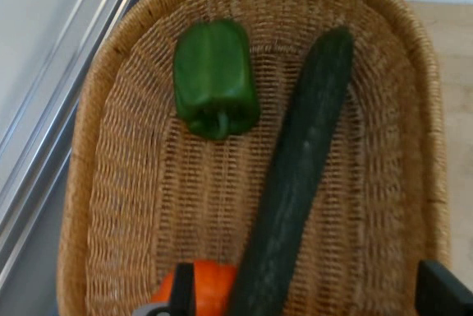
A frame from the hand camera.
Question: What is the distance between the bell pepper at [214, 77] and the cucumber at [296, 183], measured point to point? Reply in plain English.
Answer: The bell pepper and the cucumber sit about 4.0 in from each other.

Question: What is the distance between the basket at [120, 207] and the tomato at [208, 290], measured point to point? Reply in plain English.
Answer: The basket and the tomato sit about 4.6 in from each other.

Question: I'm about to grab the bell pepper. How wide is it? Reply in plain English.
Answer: The breadth of the bell pepper is about 2.4 in.

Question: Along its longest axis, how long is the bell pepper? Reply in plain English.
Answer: End to end, the bell pepper spans about 3.6 in.

